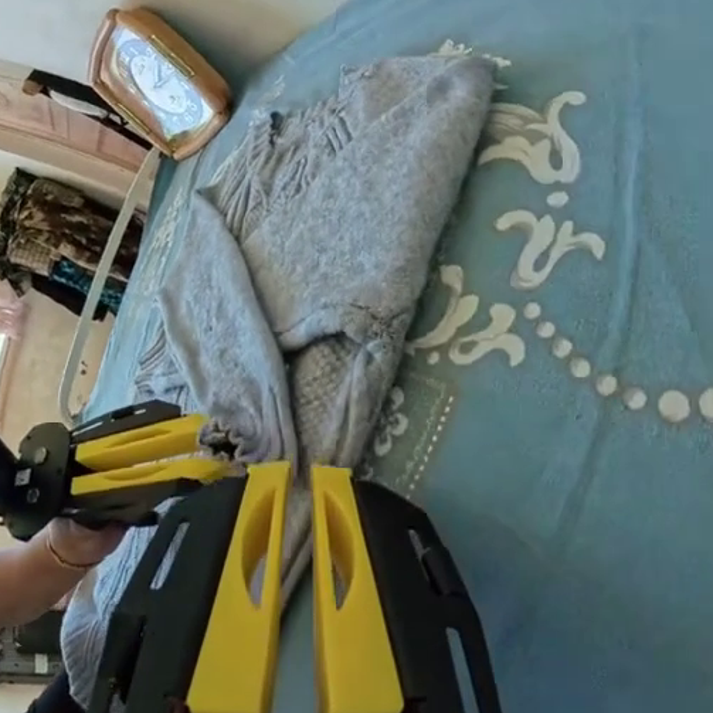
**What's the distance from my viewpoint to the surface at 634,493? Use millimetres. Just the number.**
114

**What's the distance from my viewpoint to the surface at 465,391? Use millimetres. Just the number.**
180

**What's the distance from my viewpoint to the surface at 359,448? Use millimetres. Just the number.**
193

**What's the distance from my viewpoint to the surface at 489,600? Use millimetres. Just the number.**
129

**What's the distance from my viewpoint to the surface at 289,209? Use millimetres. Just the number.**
340

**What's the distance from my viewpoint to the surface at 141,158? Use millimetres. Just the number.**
1590

